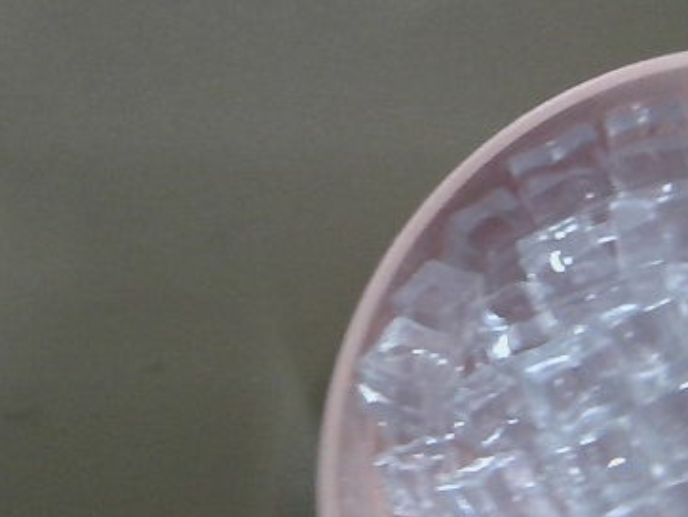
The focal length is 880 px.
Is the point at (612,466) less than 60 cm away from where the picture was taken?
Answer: yep
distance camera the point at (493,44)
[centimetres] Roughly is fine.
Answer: 30
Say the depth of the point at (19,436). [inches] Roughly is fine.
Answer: 12
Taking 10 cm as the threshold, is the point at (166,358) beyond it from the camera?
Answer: yep
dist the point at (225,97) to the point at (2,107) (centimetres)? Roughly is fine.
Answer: 8
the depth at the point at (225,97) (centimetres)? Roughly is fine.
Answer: 30
